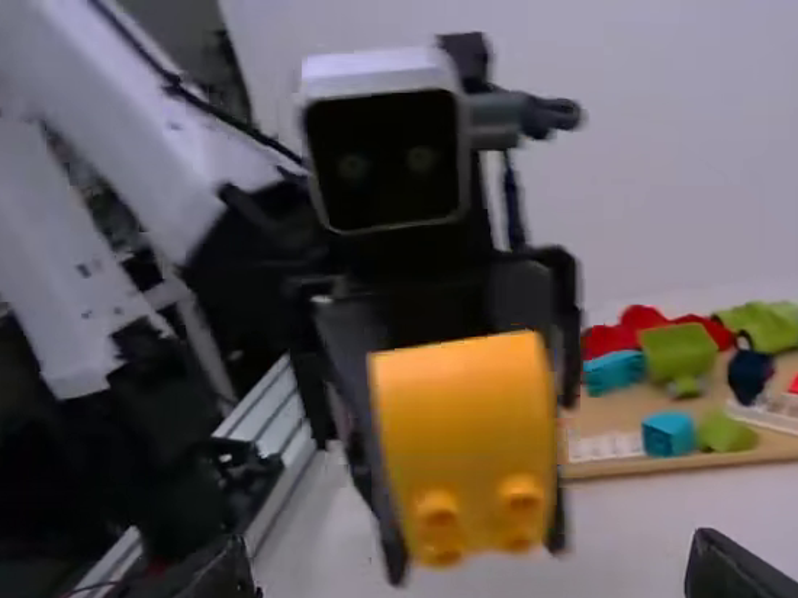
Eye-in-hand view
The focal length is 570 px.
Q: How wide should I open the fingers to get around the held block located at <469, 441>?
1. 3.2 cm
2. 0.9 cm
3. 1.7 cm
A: 1
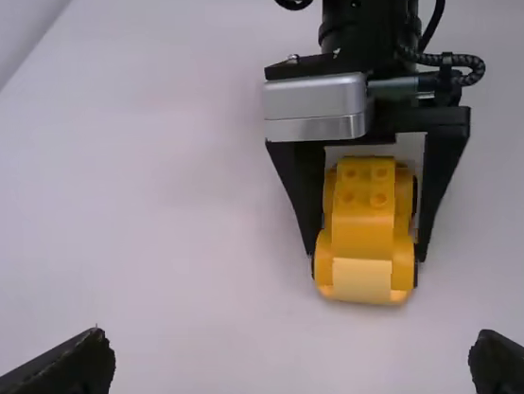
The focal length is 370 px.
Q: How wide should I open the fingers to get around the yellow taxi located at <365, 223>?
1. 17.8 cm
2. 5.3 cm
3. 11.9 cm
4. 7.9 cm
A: 2
